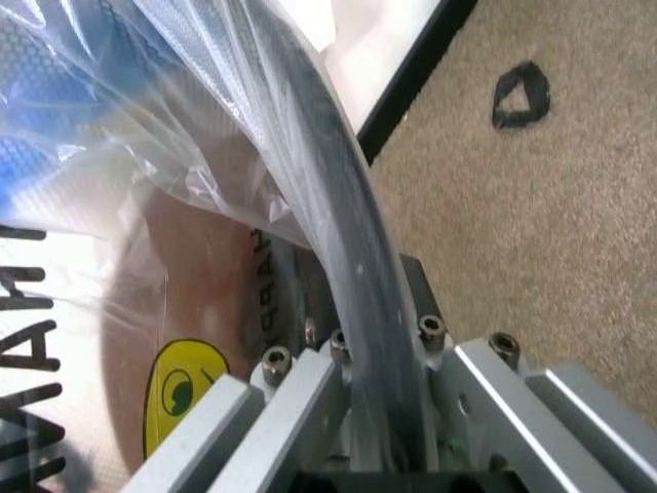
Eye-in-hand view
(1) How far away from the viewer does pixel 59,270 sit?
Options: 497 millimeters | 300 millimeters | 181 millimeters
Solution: 181 millimeters
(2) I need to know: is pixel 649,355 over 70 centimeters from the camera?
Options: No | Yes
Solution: No
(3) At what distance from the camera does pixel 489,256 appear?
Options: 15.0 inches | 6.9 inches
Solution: 15.0 inches
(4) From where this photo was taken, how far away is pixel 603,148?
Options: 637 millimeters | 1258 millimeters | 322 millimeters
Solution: 322 millimeters
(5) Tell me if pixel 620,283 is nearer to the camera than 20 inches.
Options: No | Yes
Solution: Yes
